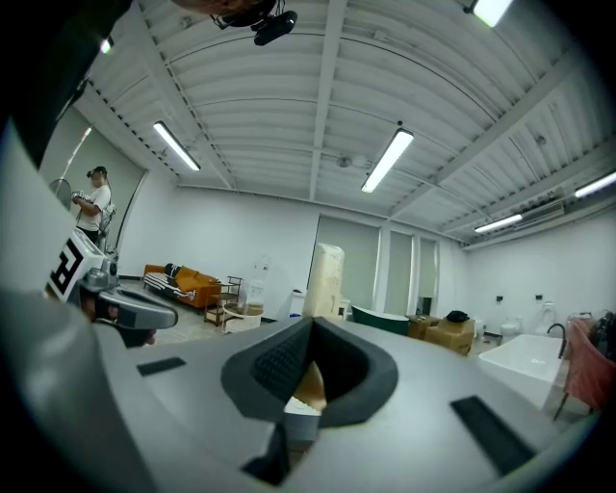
1. Does pixel (314, 112) lie farther from the camera than pixel (211, 239)? Yes or no?
No.
2. Does pixel (277, 135) lie farther from the camera than pixel (203, 303)? Yes or no?
No.
3. Camera-to-pixel (408, 277) range? Roughly is fine.
3.3 m.
4. Depth estimate for pixel (349, 272), please. Roughly is fine.
3.3 m.
